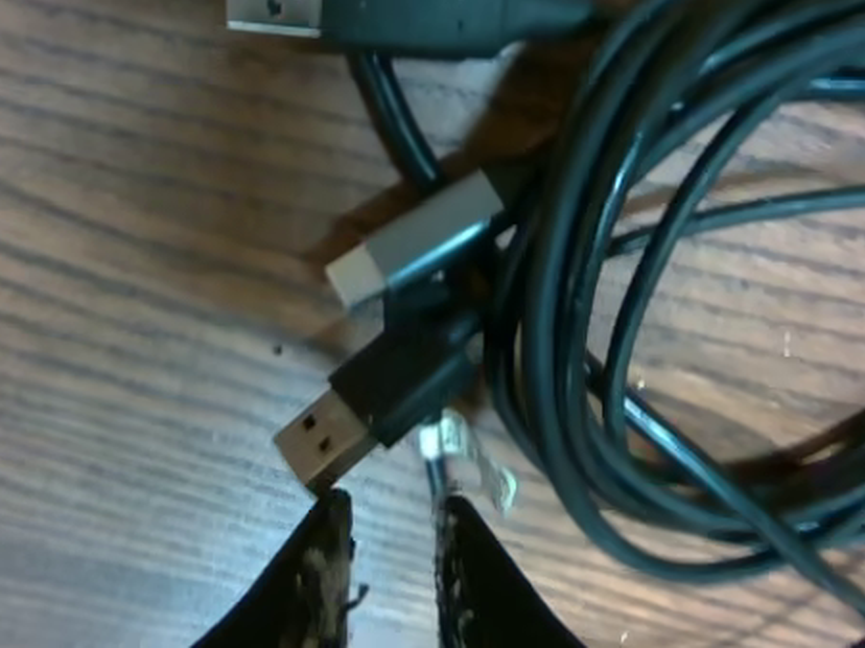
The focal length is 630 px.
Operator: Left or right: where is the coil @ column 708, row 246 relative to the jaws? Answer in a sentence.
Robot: The lateral correction needed for the coil @ column 708, row 246 is to the right.
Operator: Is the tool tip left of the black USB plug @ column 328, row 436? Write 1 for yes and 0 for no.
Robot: 0
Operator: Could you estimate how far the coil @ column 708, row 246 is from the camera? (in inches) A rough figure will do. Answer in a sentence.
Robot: From the viewpoint of this photo, the coil @ column 708, row 246 is 4in away.
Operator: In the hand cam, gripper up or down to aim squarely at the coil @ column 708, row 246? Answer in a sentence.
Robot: In image space, the end effector points at the coil @ column 708, row 246 after moving up.
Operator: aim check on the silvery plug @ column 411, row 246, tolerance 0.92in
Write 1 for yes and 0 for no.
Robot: 0
